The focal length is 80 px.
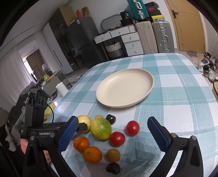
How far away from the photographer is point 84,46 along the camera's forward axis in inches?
73.25

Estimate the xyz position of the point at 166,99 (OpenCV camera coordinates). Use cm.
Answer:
(15.3, 1.6, 20.2)

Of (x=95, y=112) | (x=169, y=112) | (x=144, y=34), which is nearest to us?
(x=169, y=112)

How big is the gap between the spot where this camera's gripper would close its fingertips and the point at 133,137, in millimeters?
84

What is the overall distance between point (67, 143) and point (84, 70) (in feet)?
8.749

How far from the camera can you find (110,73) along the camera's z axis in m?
0.450

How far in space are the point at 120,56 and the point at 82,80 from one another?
1.602 metres

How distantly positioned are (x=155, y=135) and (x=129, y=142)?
101 mm

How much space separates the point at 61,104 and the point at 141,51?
1.769 metres

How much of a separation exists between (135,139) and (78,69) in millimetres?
3103

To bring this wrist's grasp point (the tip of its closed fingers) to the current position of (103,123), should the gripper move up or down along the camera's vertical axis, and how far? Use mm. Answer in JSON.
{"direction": "down", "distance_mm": 27}

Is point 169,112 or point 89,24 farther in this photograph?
point 89,24

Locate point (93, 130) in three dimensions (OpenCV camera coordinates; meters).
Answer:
(-0.043, 0.081, 0.170)

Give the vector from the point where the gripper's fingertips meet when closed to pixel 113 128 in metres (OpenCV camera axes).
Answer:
(0.001, 0.052, 0.073)

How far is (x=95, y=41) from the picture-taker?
168.5 centimetres

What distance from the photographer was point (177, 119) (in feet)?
0.490

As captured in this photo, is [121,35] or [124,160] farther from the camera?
[121,35]

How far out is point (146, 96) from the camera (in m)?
0.214

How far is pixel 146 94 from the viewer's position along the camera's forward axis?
213mm

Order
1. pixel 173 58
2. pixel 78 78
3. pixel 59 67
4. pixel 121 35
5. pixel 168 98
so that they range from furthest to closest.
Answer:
pixel 59 67 → pixel 78 78 → pixel 121 35 → pixel 173 58 → pixel 168 98

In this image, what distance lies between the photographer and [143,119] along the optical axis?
0.630ft

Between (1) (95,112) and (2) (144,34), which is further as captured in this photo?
(2) (144,34)

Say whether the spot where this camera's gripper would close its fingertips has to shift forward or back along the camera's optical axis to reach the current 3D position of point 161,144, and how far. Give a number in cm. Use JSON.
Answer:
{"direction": "back", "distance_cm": 6.4}

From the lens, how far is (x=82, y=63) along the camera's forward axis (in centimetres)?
245.9

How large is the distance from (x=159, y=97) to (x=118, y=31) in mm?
1754

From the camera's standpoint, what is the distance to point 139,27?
117.1cm

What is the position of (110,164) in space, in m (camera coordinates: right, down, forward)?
(-0.005, 0.136, 0.120)
